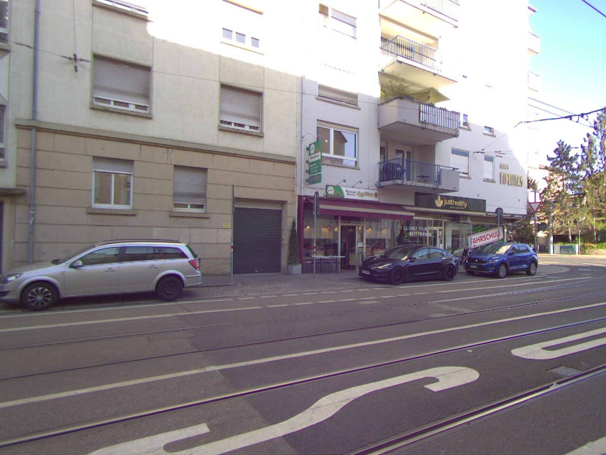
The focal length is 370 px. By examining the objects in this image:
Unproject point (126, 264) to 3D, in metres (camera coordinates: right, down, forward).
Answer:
(-4.33, 0.87, 9.50)

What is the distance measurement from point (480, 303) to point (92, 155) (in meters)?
12.5

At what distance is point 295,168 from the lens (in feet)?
53.0

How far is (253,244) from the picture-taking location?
51.2 ft

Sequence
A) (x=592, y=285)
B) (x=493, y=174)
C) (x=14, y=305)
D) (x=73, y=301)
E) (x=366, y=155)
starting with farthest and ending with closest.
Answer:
(x=493, y=174), (x=366, y=155), (x=592, y=285), (x=73, y=301), (x=14, y=305)

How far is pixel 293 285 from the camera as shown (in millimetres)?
12171

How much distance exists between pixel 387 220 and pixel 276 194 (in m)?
6.91

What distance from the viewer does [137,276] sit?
960 cm

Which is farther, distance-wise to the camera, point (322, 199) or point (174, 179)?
point (322, 199)

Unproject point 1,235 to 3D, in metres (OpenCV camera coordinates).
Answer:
(-8.80, 0.22, 11.56)

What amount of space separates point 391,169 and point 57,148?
12.8m

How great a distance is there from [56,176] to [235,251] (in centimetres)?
630

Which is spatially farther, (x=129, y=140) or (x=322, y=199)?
(x=322, y=199)

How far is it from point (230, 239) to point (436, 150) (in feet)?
43.3

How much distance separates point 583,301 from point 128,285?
36.3 feet

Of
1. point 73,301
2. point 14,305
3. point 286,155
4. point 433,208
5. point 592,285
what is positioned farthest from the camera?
point 433,208

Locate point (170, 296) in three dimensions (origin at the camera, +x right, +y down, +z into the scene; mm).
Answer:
(-3451, 1736, 10049)

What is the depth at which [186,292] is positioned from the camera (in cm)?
1066

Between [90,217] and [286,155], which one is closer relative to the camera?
[90,217]

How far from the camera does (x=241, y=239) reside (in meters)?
15.3

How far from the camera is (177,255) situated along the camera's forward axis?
1023 centimetres

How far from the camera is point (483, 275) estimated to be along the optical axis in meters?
15.8

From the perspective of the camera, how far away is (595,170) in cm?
5052
